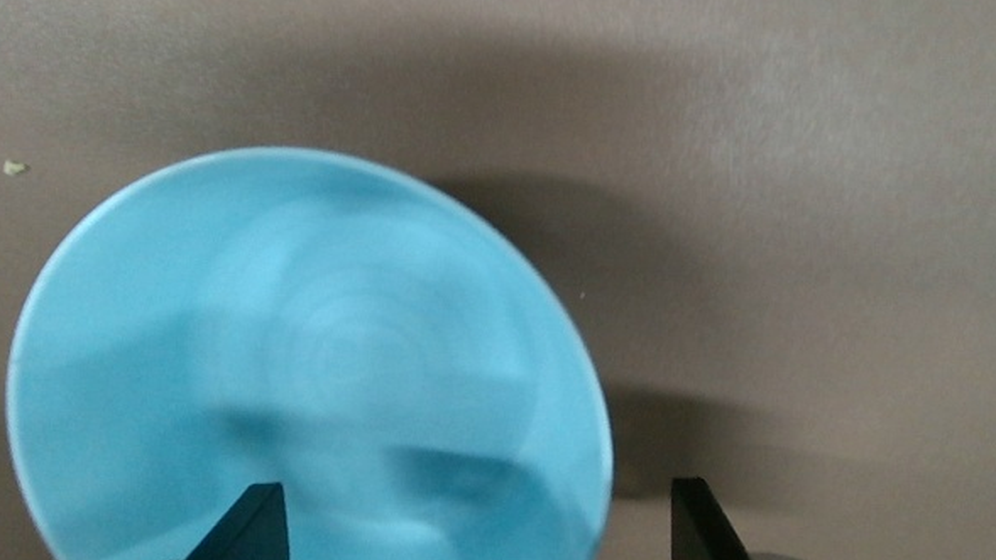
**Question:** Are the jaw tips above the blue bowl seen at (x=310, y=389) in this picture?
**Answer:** no

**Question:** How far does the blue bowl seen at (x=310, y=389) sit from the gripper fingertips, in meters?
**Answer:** 0.053

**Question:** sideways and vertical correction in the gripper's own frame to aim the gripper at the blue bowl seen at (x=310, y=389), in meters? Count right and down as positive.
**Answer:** [-0.045, -0.024]

